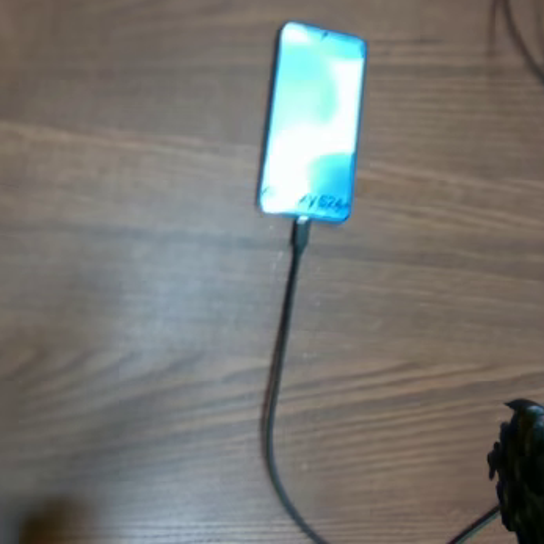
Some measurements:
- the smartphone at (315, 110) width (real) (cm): 8
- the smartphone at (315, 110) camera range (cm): 41
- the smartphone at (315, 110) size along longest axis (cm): 16
